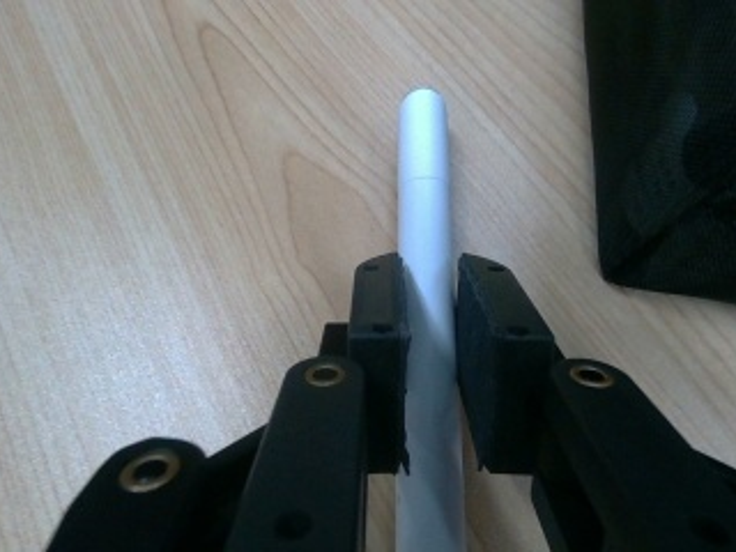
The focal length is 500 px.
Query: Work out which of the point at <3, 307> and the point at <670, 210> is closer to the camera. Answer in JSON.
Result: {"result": "point at <670, 210>"}
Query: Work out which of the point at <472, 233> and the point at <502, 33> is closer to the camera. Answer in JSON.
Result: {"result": "point at <472, 233>"}
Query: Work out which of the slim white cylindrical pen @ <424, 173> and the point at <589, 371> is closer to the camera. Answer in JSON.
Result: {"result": "point at <589, 371>"}
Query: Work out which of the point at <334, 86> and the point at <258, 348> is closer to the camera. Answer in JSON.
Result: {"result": "point at <258, 348>"}
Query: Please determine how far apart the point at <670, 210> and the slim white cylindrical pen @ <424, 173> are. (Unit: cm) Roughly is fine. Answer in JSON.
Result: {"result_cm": 5}
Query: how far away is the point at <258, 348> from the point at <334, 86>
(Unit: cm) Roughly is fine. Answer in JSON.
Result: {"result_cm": 8}
